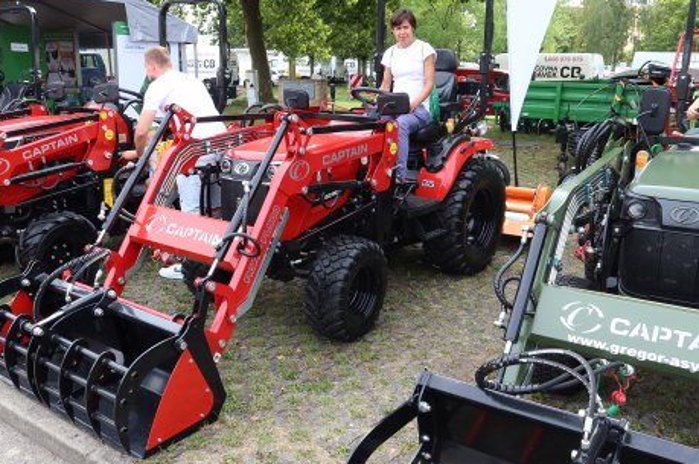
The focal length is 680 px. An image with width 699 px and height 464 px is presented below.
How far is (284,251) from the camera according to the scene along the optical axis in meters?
4.11

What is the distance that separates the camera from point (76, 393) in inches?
127

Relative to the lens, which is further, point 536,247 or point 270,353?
point 270,353

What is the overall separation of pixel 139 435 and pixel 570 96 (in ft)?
40.4

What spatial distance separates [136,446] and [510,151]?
32.8ft

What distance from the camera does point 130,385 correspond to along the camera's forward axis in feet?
9.68

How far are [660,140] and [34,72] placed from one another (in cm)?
541

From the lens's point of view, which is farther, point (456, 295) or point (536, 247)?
point (456, 295)

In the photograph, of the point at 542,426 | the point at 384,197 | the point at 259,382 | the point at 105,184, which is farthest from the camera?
the point at 105,184

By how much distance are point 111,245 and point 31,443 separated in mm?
3328

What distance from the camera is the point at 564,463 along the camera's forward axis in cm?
247

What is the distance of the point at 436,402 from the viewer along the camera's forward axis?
8.63 feet

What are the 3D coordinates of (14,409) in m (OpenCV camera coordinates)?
(-1.78, 0.95, 3.55)

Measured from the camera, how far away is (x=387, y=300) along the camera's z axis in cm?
503

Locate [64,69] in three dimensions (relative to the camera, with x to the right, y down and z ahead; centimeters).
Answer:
(-589, -337, 1374)

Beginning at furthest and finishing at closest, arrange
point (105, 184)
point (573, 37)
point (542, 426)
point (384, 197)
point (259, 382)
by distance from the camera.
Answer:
point (573, 37) > point (105, 184) > point (384, 197) > point (259, 382) > point (542, 426)

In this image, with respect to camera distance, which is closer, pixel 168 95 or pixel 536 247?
pixel 536 247

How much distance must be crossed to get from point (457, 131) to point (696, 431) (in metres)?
3.08

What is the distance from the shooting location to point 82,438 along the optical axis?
10.8 feet

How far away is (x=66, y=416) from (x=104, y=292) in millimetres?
658

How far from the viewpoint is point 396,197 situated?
196 inches

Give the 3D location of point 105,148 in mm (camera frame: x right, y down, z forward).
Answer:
(-2130, -733, 5834)

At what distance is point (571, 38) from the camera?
49521 mm
